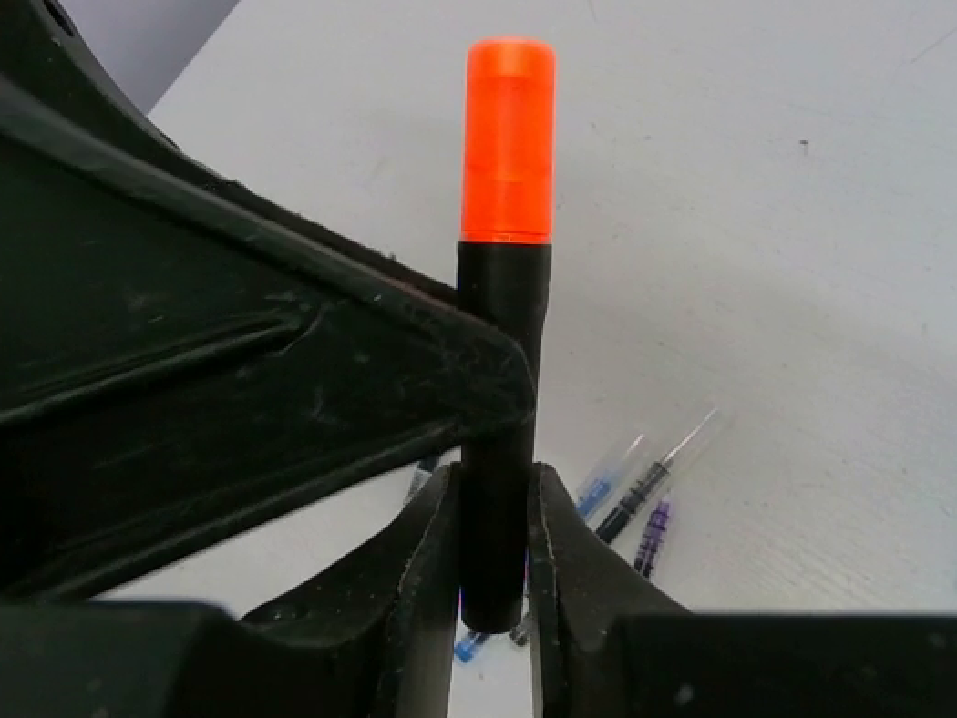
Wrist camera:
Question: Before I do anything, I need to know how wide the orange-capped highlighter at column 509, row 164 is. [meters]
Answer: 0.014 meters

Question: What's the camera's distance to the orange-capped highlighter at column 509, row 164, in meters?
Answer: 0.115 meters

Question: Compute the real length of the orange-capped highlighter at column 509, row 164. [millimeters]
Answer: 31 millimeters

